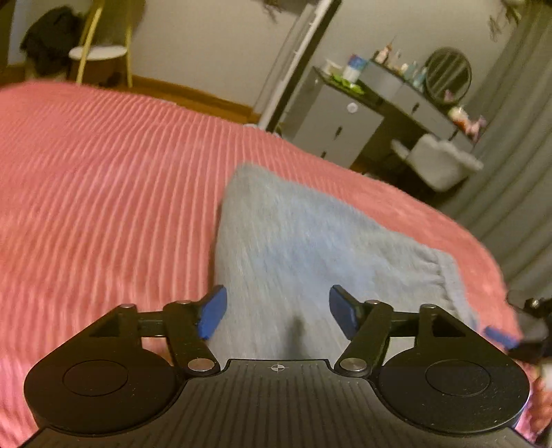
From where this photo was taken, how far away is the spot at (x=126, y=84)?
4.5 feet
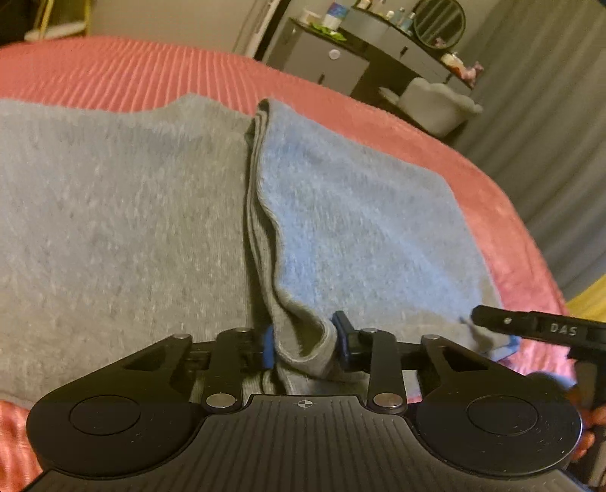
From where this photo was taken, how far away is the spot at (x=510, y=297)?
1.1 feet
